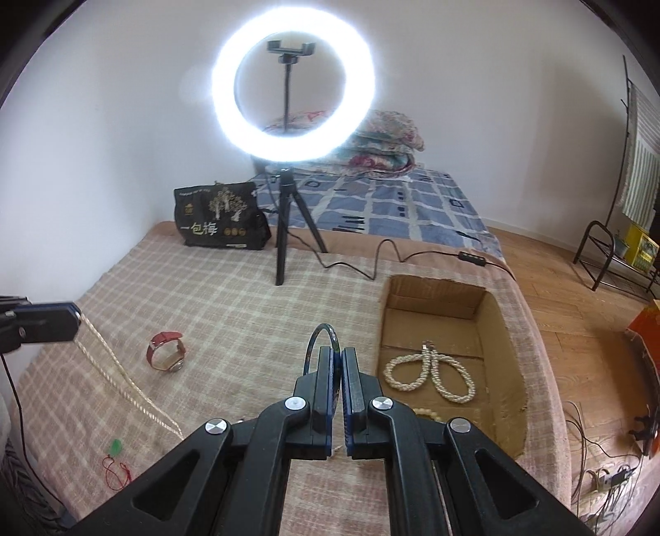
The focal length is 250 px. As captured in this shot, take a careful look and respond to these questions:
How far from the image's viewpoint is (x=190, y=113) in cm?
61.7

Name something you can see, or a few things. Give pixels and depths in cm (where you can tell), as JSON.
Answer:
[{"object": "pale bead strand", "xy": [119, 388]}, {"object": "white pearl necklace", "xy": [435, 373]}, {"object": "thin dark bangle", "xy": [320, 334]}, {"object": "box", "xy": [510, 346], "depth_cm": 25.6}]

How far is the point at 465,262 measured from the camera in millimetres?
510

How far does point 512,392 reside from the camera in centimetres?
22.1

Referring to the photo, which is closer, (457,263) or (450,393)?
(450,393)

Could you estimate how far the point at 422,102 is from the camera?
114.4 centimetres

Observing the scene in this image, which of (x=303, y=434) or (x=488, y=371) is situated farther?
(x=488, y=371)

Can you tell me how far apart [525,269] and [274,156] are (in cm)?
138.3

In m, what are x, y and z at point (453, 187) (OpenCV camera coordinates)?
(0.595, -0.485, 1.079)

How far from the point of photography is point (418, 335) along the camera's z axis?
34.7cm

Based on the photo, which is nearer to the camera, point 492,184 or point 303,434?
point 303,434

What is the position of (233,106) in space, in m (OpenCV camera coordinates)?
(-0.165, -0.299, 0.321)

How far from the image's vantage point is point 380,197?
872 mm

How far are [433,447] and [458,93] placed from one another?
1696mm

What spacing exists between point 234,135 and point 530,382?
0.602 meters

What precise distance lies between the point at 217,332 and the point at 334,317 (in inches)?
7.20

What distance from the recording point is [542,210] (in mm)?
1284

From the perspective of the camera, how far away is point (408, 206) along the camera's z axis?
818 millimetres
